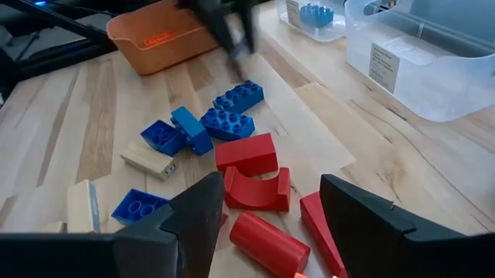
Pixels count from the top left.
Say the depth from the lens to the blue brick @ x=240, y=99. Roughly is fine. 0.34 m
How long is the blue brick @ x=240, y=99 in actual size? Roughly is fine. 0.06 m
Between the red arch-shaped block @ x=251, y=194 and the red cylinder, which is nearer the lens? the red cylinder
